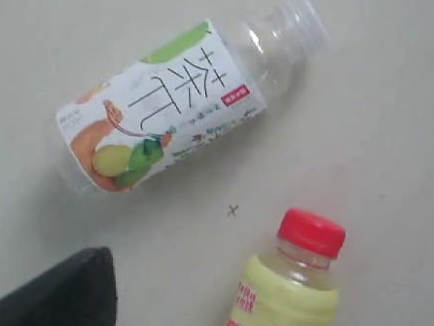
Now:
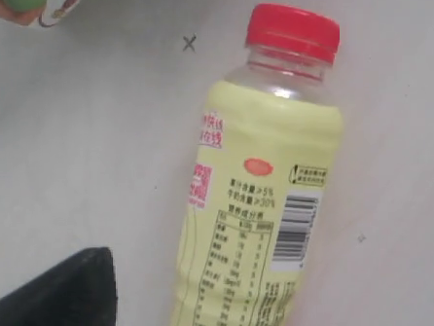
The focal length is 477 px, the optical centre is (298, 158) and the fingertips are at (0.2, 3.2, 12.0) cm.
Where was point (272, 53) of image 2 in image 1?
[296, 248]
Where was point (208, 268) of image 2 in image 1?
out of view
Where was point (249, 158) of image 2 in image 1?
out of view
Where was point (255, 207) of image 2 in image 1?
out of view
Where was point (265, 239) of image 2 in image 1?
out of view
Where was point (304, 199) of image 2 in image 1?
out of view
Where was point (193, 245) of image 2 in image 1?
out of view
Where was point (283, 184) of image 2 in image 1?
out of view
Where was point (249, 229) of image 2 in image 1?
out of view
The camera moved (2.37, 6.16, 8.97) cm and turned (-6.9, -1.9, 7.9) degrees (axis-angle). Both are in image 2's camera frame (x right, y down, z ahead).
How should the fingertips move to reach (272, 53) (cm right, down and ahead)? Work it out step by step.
In image 1: (296, 248)
Lens distortion: small
With the camera's turn undone = (296, 248) rotated by (6.9, 1.9, -7.9) degrees = (320, 188)
Shift in y = 188 - 53 = 135 px
Pixels from centre = 188 - 158 = 30 px
Depth = (focal length × move down - pixels from centre × move ahead) / shift = (477 × 6.16 - 30 × 8.97) / 135 = (2938.32 - 269.1) / 135 = 2669.22 / 135 = 19.8 cm
Right of the camera = (x - centre x) × depth / focal length = (272 - 298) × 19.8 / 477 = -1.1 cm
Down from the camera = (y - centre y) × depth / focal length = (53 - 158) × 19.8 / 477 = -4.4 cm
From the fingertips = (right, down, depth) - fingertips = (-1.1, -4.4, 19.8) - (0.2, 3.2, 12.0) = (-1.3, -7.6, 7.8) cm
Between the fingers? no
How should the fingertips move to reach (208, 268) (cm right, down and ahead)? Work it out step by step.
In image 1: out of view, so can't triangulate
Estimated depth ≈ 19.8 cm
Right of the camera = (x - centre x) × depth / focal length = (208 - 298) × 19.8 / 477 = -3.7 cm
Down from the camera = (y - centre y) × depth / focal length = (268 - 158) × 19.8 / 477 = 4.6 cm
From the fingertips = (right, down, depth) - fingertips = (-3.7, 4.6, 19.8) - (0.2, 3.2, 12.0) = (-3.9, 1.4, 7.8) cm
Between the fingers? no
